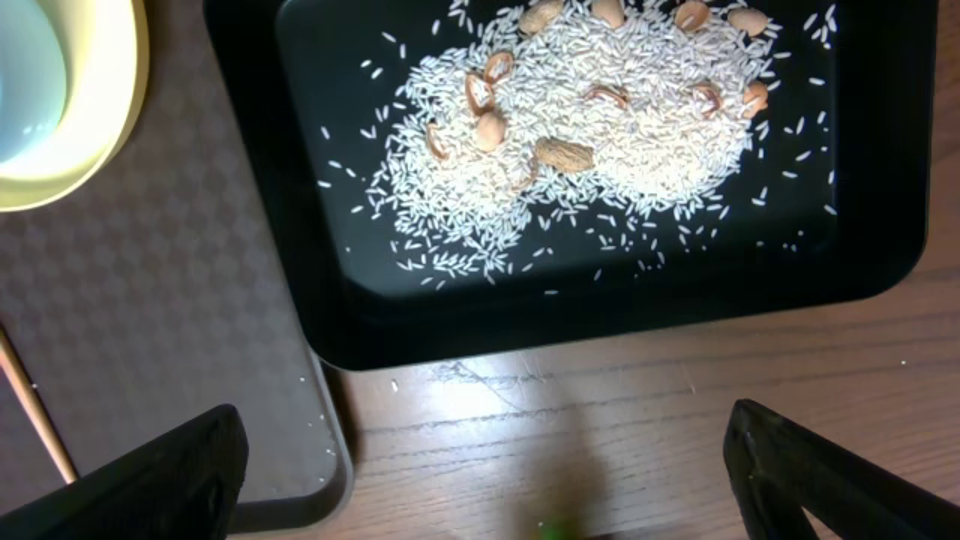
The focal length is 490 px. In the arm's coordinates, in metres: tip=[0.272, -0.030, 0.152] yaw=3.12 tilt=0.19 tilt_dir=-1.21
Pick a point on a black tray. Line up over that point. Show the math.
Black tray: pixel (294, 44)
Spot straight below the gripper: (500, 257)
Offset right in the image ≈ -0.100 m
Offset up in the image ≈ 0.103 m
Image right, in the arm's axes = (cos(yaw), sin(yaw)) = (cos(3.12), sin(3.12)) = (-1.000, 0.022)
Image up, in the arm's axes = (-sin(yaw), cos(yaw)) = (-0.022, -1.000)
Move = offset right × image right + offset up × image up = -0.100 × (-1.000, 0.022) + 0.103 × (-0.022, -1.000) = (0.098, -0.105) m
Goal = tip + move = (0.272, -0.030) + (0.098, -0.105) = (0.370, -0.135) m
Length of the move = √(0.098² + (-0.105)²) = 0.144 m
Lined up already (within 0.02 m)? 0.144 ≥ 0.02, so no
